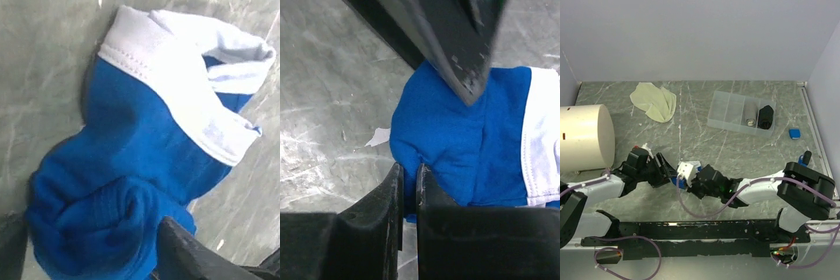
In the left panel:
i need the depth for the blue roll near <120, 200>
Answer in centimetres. Approx. 14 cm
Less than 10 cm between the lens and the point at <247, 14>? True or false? False
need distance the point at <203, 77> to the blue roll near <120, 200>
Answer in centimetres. Approx. 6 cm
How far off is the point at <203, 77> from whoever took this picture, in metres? Approx. 0.16 m
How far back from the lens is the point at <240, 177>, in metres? Approx. 0.31 m
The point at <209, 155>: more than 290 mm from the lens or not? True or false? False
